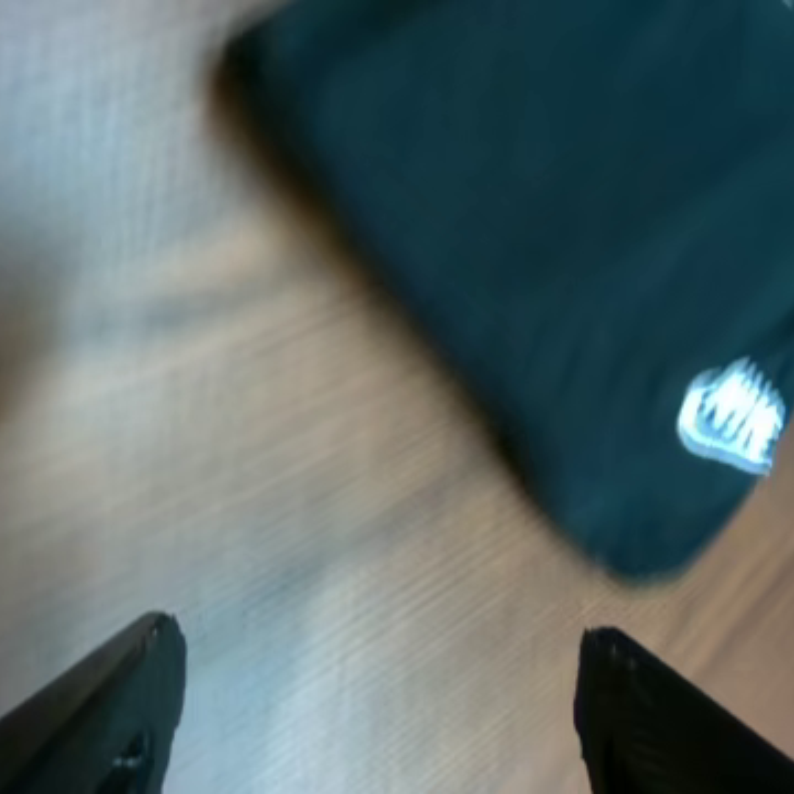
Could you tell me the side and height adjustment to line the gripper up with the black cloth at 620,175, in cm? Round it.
Go 6 cm to the right and 4 cm up.
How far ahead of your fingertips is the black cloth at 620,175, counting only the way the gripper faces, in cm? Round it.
Still 12 cm.
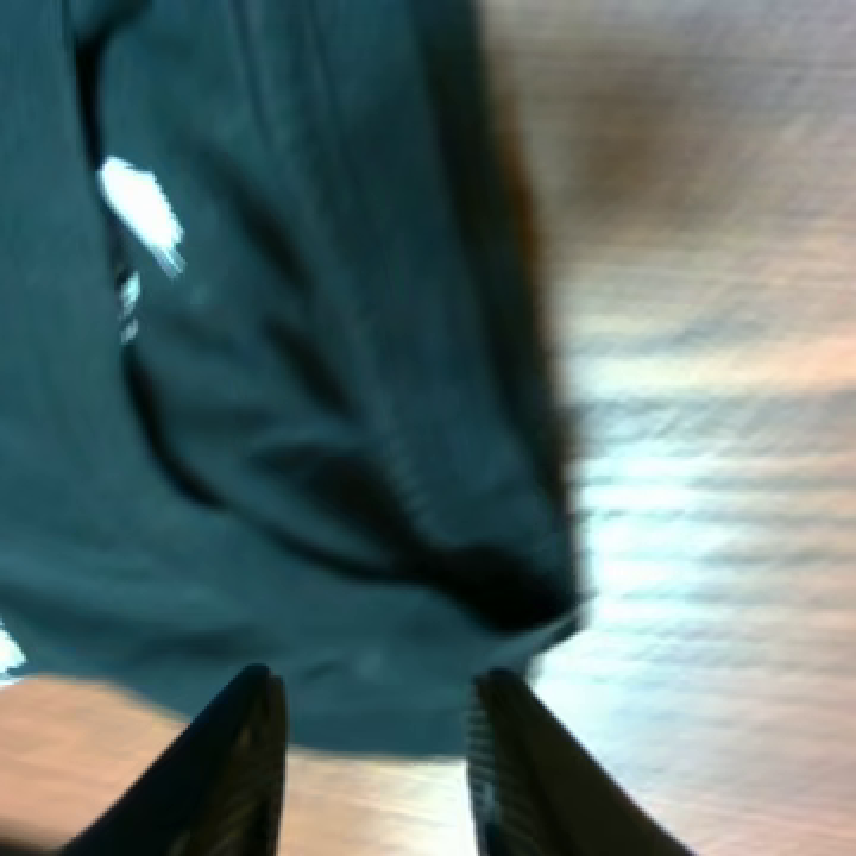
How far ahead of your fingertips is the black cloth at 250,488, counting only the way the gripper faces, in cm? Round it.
Still 7 cm.
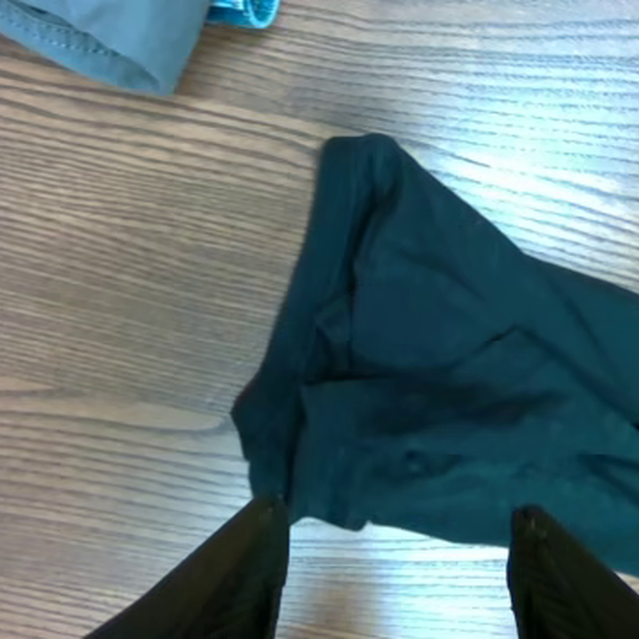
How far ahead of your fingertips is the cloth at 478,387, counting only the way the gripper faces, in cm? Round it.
Still 19 cm.
